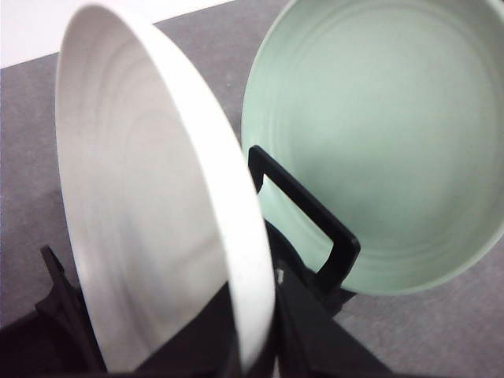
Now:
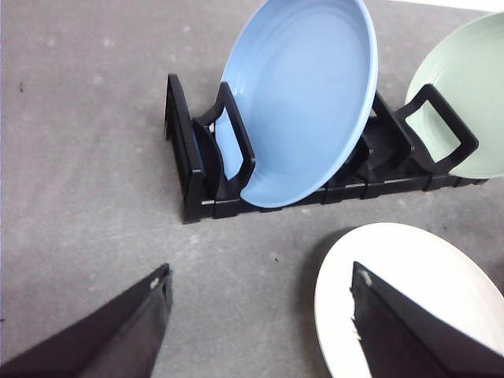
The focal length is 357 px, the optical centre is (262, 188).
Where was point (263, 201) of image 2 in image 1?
out of view
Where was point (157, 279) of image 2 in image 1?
on the gripper
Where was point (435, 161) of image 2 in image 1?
[316, 271]
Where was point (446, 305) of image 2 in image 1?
out of view
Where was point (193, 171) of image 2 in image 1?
out of view
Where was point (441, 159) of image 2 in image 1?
[321, 268]
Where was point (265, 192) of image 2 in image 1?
out of view
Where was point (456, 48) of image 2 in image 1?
[278, 70]
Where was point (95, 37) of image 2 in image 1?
out of view
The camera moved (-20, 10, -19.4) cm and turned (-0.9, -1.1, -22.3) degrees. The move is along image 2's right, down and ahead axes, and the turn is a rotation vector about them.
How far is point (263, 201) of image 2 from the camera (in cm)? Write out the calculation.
Match in image 1: out of view, so can't triangulate
Estimated depth ≈ 32.6 cm
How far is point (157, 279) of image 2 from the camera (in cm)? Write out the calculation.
Match in image 1: it moves with the camera, so can't triangulate
Estimated depth ≈ 11.1 cm
